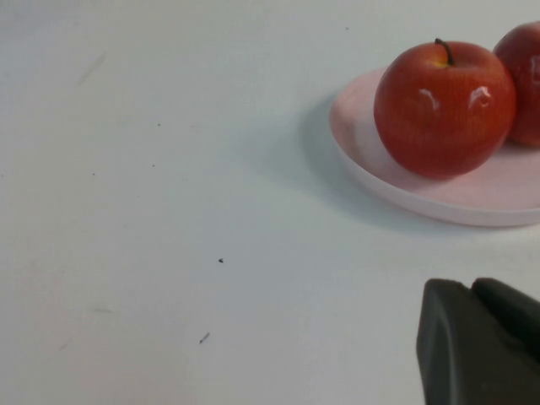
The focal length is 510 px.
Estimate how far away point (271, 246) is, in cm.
29.3
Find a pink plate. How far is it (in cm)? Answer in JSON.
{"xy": [498, 194], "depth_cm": 31.9}
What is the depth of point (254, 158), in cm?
35.7
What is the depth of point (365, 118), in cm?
38.4
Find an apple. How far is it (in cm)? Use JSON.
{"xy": [445, 105], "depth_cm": 28.2}
